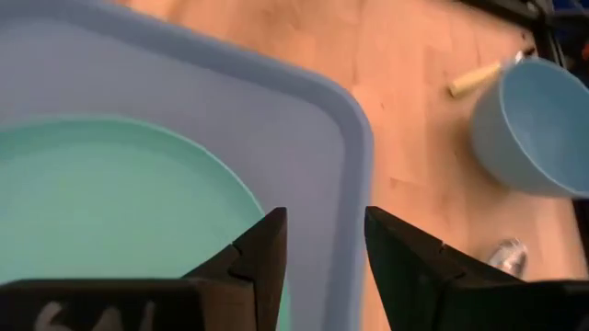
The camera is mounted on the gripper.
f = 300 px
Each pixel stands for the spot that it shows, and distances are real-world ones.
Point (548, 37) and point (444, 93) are 0.247 m apart.
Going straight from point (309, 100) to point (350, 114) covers 0.043 m.
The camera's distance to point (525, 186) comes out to 0.291 m.
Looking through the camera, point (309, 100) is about 0.296 m away.
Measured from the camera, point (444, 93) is 0.364 m away.
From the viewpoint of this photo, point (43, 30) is 0.247 m away.
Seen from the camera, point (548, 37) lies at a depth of 0.451 m.
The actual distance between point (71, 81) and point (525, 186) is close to 0.422 m.
